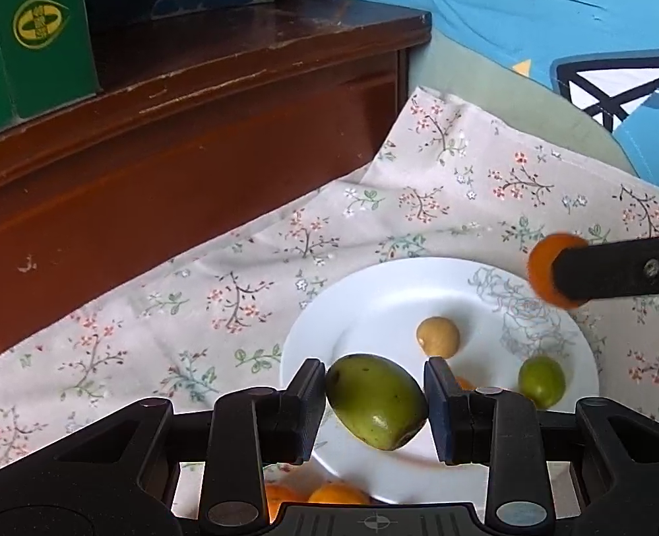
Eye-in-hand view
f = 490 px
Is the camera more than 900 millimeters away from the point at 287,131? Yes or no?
No
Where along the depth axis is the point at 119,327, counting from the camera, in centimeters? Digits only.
34.7
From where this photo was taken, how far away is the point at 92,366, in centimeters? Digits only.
32.6
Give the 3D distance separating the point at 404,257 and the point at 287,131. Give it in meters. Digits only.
0.144
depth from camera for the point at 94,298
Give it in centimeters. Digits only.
35.9
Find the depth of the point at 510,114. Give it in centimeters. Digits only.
39.6
